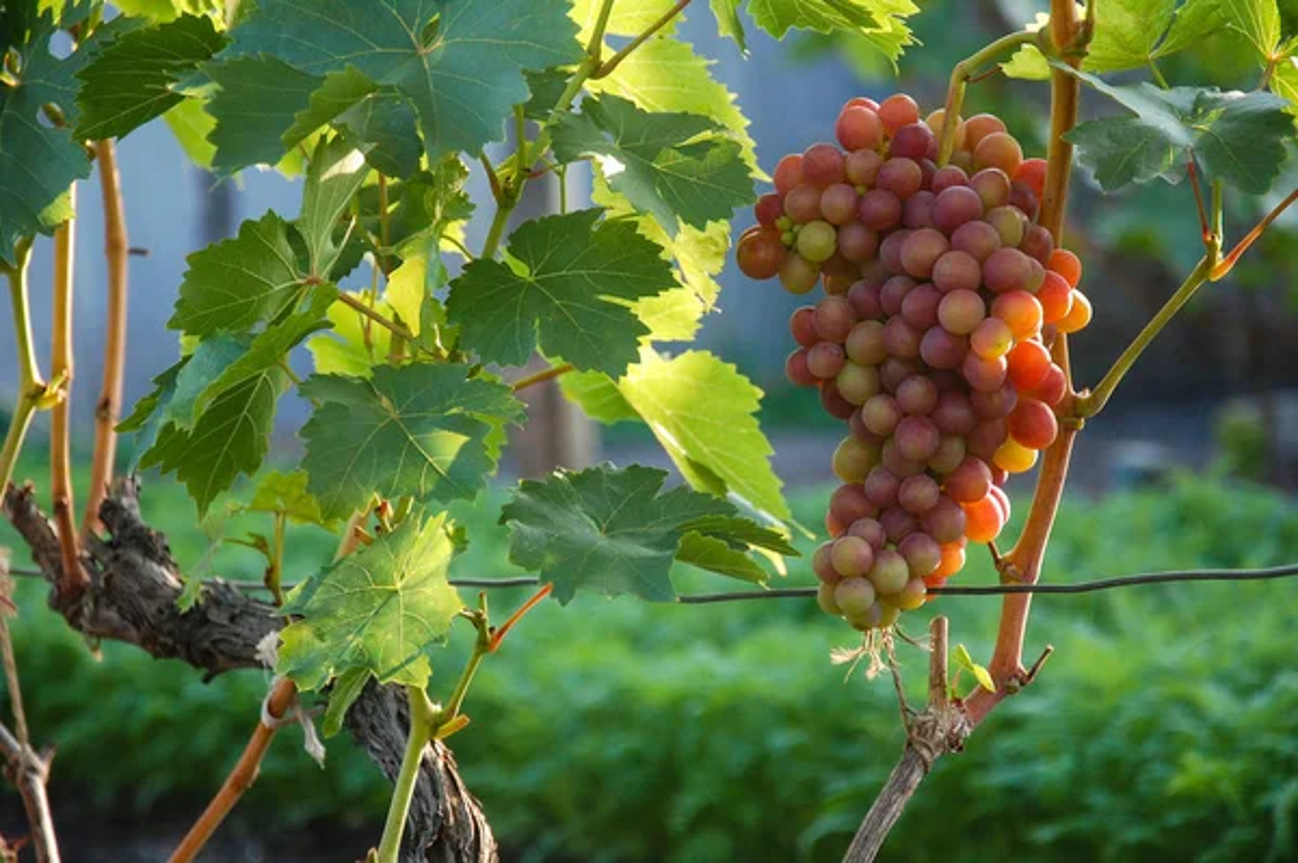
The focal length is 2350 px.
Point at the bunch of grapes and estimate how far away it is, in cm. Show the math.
Position in the image: (916, 338)
Edge pixels: (907, 96), (920, 602)
Apparent size = sqrt((920 - 907)**2 + (602 - 96)**2) = 506 px
True size ~ 18.2 cm
Distance = focal length * true size / apparent size = 2350 * 18.2 / 506 = 84.5 cm
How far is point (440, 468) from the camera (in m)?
0.824
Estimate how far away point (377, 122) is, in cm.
81.3
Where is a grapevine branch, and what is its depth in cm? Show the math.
Position in the image: (109, 327)
Edge pixels: (96, 526), (113, 145)
Apparent size = sqrt((113 - 96)**2 + (526 - 145)**2) = 381 px
True size ~ 18.5 cm
Distance = focal length * true size / apparent size = 2350 * 18.5 / 381 = 114.1 cm
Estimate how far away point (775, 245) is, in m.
0.866
